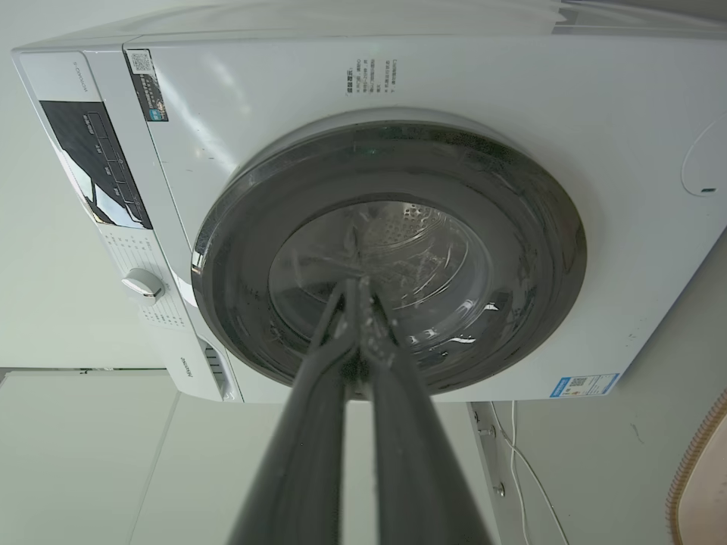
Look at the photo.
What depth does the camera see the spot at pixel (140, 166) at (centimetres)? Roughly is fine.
40
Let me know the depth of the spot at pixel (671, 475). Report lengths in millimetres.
638
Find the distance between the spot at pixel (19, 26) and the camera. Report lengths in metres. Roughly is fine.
0.66
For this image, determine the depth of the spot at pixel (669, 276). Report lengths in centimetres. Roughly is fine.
55
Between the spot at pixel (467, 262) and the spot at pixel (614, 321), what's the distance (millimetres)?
284
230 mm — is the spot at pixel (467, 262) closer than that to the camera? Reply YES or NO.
NO
